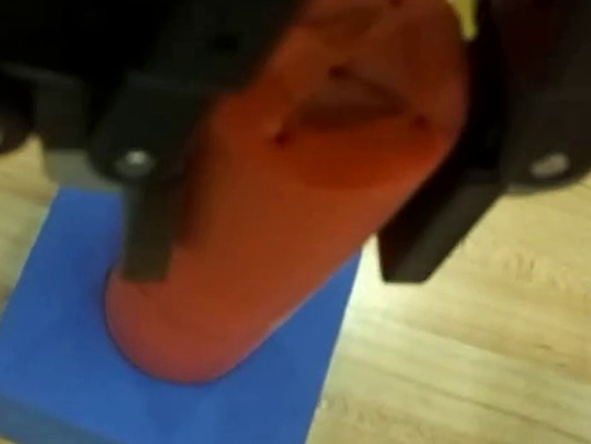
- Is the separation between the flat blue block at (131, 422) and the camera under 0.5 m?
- Yes.
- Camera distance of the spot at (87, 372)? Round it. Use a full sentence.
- From where the picture was taken, the spot at (87, 372) is about 0.22 m away.
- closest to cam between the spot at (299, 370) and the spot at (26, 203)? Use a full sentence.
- Of the spot at (299, 370) and the spot at (26, 203), the one in front from the camera's view is the spot at (299, 370).
